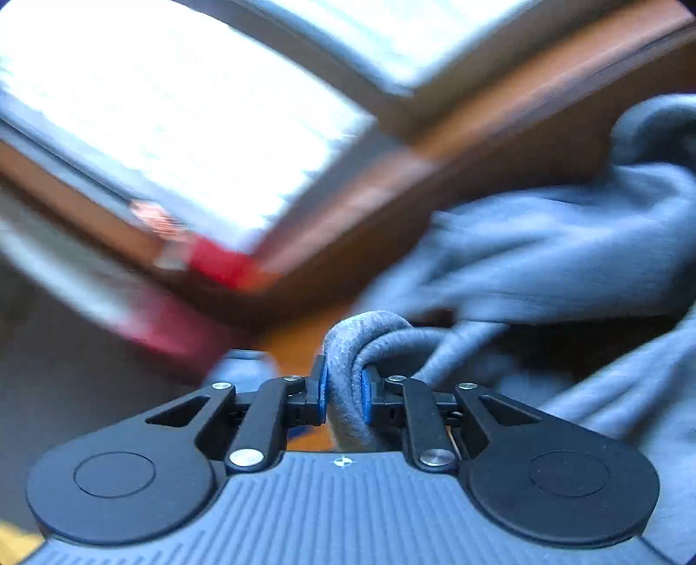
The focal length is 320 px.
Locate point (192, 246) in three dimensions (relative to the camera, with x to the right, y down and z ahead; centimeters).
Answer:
(-40.0, -13.2, 72.0)

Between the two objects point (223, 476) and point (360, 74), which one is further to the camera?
point (360, 74)

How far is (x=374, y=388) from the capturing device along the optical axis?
4.04 inches

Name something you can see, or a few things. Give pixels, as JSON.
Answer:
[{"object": "window", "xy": [183, 122]}]

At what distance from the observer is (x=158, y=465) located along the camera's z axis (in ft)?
0.166

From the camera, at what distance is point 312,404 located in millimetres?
91

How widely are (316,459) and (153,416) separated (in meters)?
0.046

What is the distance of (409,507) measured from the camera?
46 mm

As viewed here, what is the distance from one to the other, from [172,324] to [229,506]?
91.4 centimetres

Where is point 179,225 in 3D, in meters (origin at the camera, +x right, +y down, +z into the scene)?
(-0.470, -0.200, 0.764)

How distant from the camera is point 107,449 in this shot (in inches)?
2.03

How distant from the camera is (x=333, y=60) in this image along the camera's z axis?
288 millimetres

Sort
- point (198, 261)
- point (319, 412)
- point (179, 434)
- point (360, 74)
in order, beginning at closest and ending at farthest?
1. point (179, 434)
2. point (319, 412)
3. point (360, 74)
4. point (198, 261)

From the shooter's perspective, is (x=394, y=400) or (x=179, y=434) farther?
(x=394, y=400)

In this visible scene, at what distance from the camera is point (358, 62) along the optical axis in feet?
0.958

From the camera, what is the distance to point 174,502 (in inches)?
1.70

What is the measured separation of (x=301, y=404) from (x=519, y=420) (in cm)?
6.1
